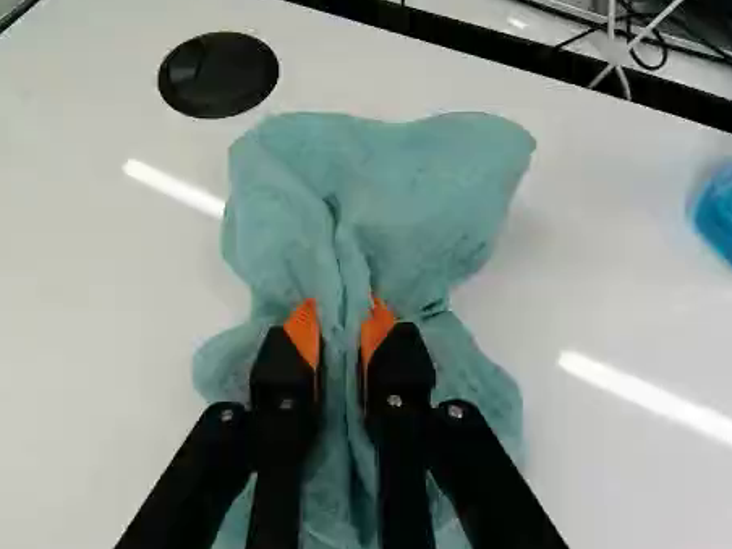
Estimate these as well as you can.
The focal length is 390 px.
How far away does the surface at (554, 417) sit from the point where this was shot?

About 20.6 cm.

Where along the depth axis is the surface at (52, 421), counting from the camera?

About 18.5 cm.

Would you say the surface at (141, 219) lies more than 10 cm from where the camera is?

Yes.

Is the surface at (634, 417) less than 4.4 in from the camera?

No.

